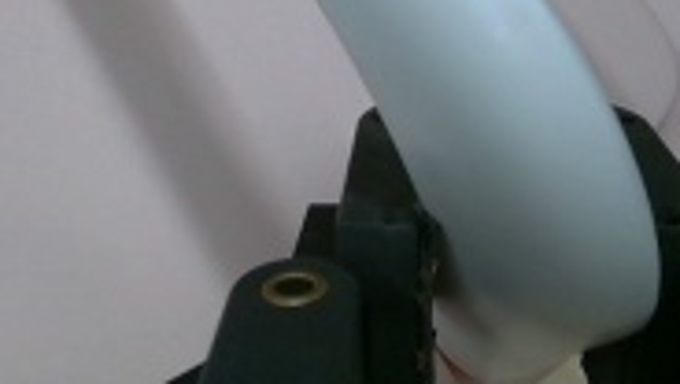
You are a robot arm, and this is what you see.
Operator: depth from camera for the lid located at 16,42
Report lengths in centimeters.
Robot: 15.1cm
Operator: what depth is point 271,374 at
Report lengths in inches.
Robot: 2.5in
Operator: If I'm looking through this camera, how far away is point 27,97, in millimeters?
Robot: 146mm
